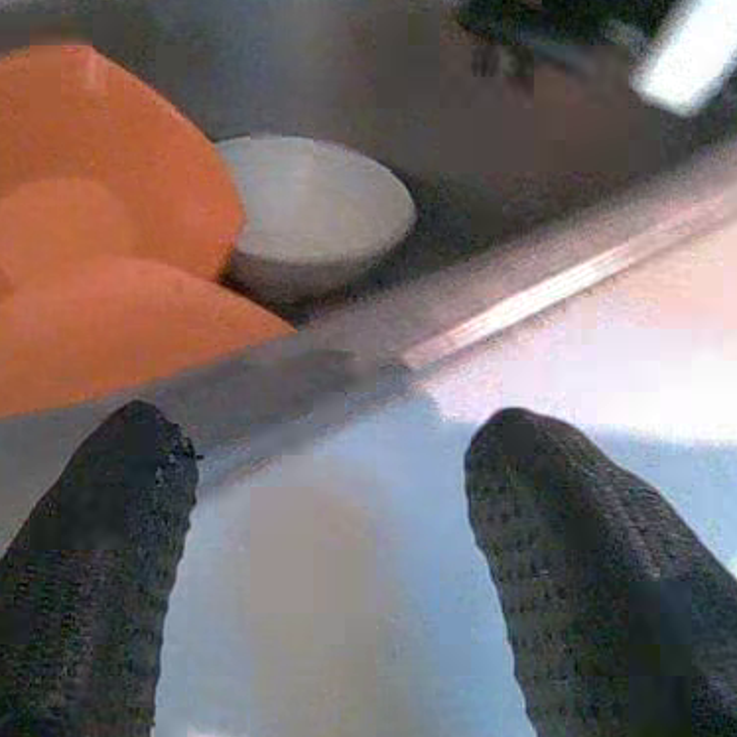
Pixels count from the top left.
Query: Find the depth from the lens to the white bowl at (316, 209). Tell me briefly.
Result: About 51.5 cm from the camera.
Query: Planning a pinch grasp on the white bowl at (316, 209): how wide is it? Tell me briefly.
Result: Best guess: 11.4 cm.
